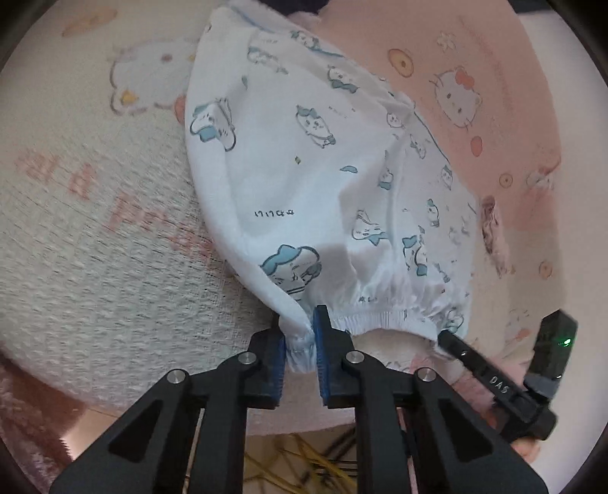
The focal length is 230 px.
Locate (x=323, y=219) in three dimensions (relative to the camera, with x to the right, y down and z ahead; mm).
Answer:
(13, -22, 144)

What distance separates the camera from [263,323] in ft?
0.41

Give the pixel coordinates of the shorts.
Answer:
[304, 171]

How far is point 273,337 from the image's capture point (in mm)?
96

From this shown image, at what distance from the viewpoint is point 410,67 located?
30.0 cm

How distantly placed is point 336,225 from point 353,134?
0.374 feet

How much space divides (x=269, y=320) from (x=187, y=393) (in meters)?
0.07

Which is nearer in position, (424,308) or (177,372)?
(177,372)

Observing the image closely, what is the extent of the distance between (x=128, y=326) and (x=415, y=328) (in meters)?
0.21

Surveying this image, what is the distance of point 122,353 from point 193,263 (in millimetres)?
62

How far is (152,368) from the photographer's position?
90mm

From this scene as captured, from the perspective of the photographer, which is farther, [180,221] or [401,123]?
[401,123]

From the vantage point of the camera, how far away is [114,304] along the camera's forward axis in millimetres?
86

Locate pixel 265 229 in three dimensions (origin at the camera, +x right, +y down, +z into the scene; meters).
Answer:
(-0.021, -0.014, 0.129)

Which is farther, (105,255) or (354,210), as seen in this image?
(354,210)

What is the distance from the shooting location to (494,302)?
0.38 metres

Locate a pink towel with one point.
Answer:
(505,114)

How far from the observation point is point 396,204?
213mm

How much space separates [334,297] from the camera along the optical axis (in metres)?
0.14
